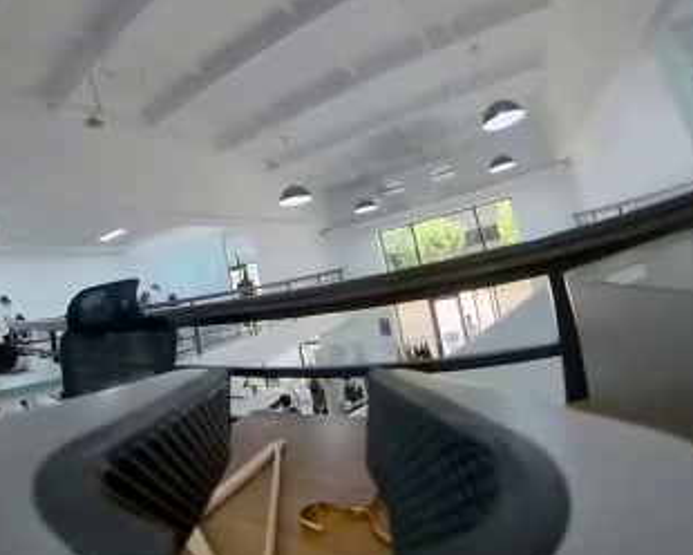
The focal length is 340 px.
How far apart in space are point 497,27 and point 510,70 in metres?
1.11

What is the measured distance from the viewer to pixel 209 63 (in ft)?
10.77

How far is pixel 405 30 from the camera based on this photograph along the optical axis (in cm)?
344.3

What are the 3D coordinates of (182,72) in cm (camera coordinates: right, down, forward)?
(-201.2, -247.9, 330.0)

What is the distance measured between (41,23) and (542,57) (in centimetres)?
640.2

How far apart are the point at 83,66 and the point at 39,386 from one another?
3.08 m

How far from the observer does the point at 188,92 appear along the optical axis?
11.590ft

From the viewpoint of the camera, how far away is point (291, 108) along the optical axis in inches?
178.46

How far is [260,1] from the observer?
2518 mm

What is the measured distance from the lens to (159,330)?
1.01 metres

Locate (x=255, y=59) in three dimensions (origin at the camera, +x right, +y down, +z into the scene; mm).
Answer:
(-1063, -2627, 3397)

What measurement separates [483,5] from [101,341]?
4816 millimetres

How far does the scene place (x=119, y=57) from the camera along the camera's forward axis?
2611 millimetres

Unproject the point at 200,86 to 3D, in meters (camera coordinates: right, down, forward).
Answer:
(-1.807, -2.342, 3.451)

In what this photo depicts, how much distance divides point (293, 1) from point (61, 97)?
2.85 meters

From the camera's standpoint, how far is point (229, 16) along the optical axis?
261.2 centimetres

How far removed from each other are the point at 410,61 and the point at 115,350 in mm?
4462

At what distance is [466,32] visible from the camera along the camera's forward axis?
3.44 m
